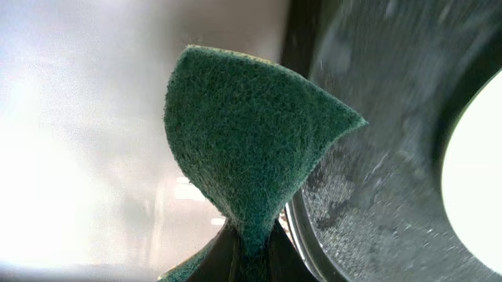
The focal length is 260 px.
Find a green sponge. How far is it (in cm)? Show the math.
Pixel: (255, 122)
Edges: (195, 185), (289, 69)
Apparent span = sqrt((289 - 195)**2 + (185 - 69)**2) = 149 px
Physical span ~ 5.0 cm
Distance = focal length * physical span / apparent span = 260 * 5.0 / 149 = 8.7 cm
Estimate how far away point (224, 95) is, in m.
0.081
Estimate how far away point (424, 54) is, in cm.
15.7
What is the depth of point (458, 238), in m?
0.200
